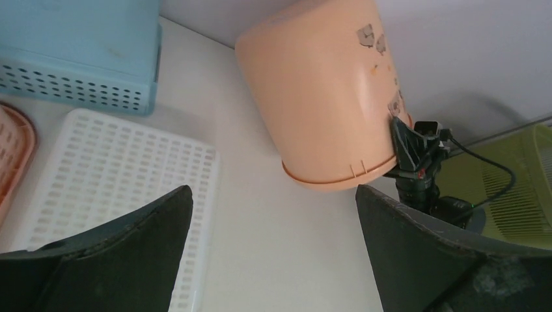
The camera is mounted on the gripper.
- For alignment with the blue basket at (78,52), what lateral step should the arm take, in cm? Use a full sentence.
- The TCP must translate sideways to align with the blue basket at (78,52), by 26.8cm to the left.
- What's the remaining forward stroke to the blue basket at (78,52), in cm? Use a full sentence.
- In the gripper's forward direction, the gap from the tips to the blue basket at (78,52) measures 26.9cm.
